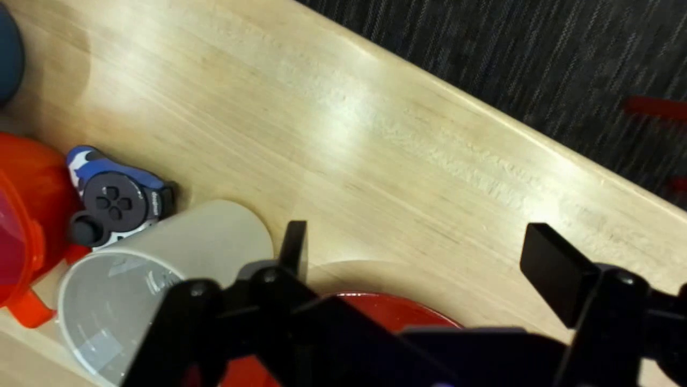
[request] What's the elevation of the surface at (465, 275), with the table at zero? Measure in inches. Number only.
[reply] 0
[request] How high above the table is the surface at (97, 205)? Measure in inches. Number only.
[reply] 2
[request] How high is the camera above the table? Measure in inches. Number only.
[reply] 11
